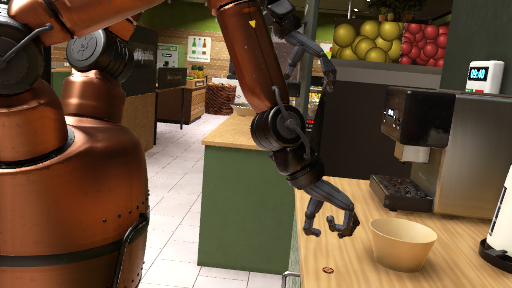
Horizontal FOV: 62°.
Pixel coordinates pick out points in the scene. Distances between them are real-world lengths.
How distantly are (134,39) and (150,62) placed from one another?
0.67 m

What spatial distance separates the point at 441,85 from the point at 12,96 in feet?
6.71

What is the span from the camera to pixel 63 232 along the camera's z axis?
0.70 m

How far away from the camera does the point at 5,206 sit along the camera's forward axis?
0.66 m

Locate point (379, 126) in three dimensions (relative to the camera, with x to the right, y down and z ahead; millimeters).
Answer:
(806, -114, 2783)

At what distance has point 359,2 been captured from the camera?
11.93 meters

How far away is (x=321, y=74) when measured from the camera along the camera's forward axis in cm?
1487.5

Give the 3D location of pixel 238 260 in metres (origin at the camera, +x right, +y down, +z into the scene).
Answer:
(-0.107, 0.716, 2.620)

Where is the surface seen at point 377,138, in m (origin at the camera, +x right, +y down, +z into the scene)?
(0.797, -0.036, 2.797)

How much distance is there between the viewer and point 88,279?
2.414ft

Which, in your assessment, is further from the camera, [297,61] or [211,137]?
[211,137]

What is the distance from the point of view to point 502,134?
111.9cm

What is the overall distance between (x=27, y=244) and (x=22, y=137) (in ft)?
0.57

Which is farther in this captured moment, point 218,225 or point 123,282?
point 218,225

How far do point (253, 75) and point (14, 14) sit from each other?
343mm

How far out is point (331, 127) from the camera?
2805mm

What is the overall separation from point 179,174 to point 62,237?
406.7 cm

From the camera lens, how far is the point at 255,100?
66.1 cm

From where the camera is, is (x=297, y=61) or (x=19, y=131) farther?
(x=297, y=61)

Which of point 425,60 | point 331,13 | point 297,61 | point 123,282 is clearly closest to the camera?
point 123,282

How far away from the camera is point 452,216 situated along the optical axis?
119.3 cm

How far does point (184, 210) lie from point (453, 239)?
282.2cm

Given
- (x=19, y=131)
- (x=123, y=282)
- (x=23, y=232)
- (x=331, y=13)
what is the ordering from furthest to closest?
(x=331, y=13) → (x=123, y=282) → (x=23, y=232) → (x=19, y=131)
